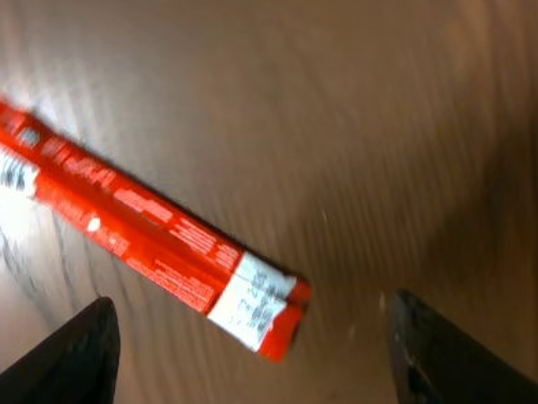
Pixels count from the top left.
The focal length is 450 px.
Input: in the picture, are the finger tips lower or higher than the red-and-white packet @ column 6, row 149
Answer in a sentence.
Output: The finger tips are lower in the picture.
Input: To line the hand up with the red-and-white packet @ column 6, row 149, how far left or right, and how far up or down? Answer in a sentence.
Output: The planar move that aligns the end effector with the red-and-white packet @ column 6, row 149 is 9.5 cm left and 0.6 cm up.
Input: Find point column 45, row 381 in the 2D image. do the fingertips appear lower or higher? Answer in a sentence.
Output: In the 2D image, the fingertips appear higher than point column 45, row 381.
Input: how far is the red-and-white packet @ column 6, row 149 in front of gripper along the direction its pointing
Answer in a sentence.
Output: Along the tool axis, the red-and-white packet @ column 6, row 149 sits beyond the tool tip by 9.0 cm.
